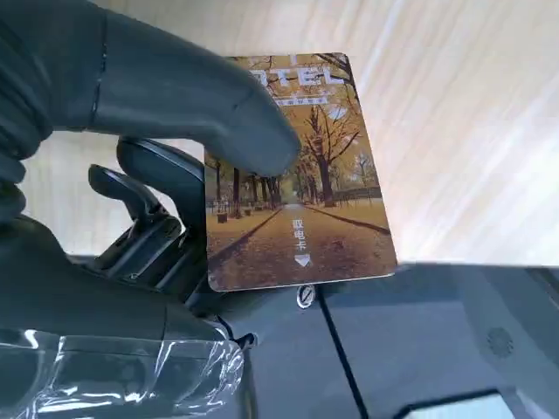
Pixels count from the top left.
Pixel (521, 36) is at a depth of 18 centimetres.
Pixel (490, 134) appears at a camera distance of 22 centimetres.
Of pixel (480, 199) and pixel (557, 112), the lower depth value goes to pixel (557, 112).
